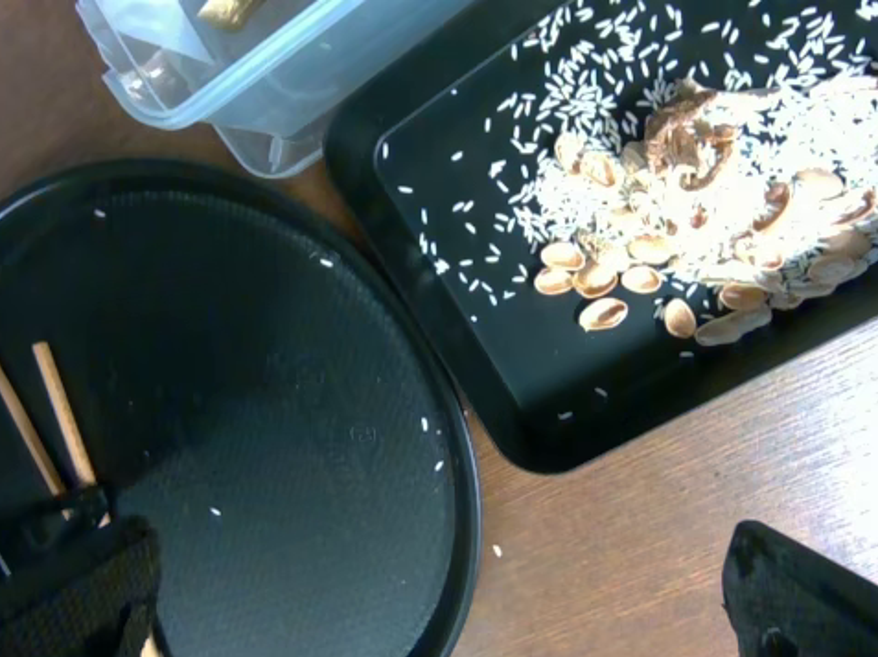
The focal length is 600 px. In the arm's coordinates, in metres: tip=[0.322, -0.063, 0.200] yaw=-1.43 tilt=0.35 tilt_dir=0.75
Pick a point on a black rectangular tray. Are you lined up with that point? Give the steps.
Black rectangular tray: pixel (536, 368)
Going straight down, the gripper lands at: (527, 345)
Gap right in the picture ≈ 0.005 m
Gap up in the picture ≈ -0.012 m
Picture right, in the arm's axes = (cos(yaw), sin(yaw)) = (cos(-1.43), sin(-1.43)) = (0.140, -0.990)
Picture up, in the arm's axes = (-sin(yaw), cos(yaw)) = (0.990, 0.140)
Move = gap right × picture right + gap up × picture up = 0.005 × (0.140, -0.990) + (-0.012) × (0.990, 0.140) = (-0.011, -0.007) m
Target = tip + move = (0.322, -0.063) + (-0.011, -0.007) = (0.311, -0.070) m
Length of the move = √((-0.011)² + (-0.007)²) = 0.013 m
Lined up (within 0.02 m)? 0.013 < 0.02, so yes
